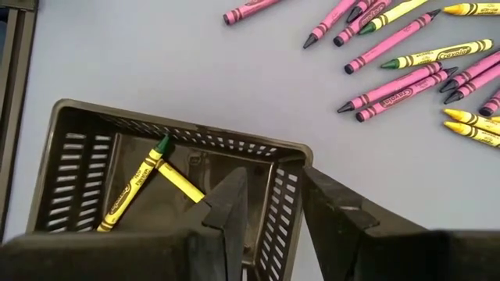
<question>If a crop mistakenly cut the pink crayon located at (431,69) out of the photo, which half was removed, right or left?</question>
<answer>right</answer>
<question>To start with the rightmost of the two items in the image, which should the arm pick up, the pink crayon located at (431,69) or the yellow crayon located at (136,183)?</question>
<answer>the pink crayon</answer>
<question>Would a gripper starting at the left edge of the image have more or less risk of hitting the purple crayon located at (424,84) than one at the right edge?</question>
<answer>less</answer>
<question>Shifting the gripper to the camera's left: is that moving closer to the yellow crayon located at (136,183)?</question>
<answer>yes</answer>
